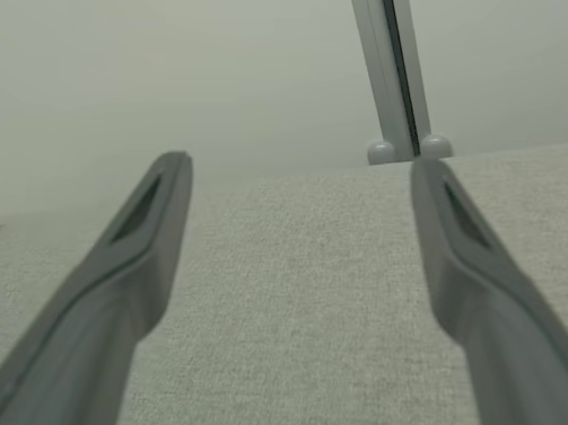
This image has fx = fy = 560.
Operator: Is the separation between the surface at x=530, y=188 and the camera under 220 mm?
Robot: no
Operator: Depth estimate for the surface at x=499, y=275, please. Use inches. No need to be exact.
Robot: Looks like 3 in.
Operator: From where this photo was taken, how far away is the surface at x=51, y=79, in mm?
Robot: The depth is 804 mm.
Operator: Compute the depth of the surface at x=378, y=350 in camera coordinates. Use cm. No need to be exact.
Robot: About 27 cm from the camera.
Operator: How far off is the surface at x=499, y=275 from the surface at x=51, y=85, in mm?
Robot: Around 846 mm, point to point.
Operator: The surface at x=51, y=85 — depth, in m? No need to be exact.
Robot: Around 0.81 m.
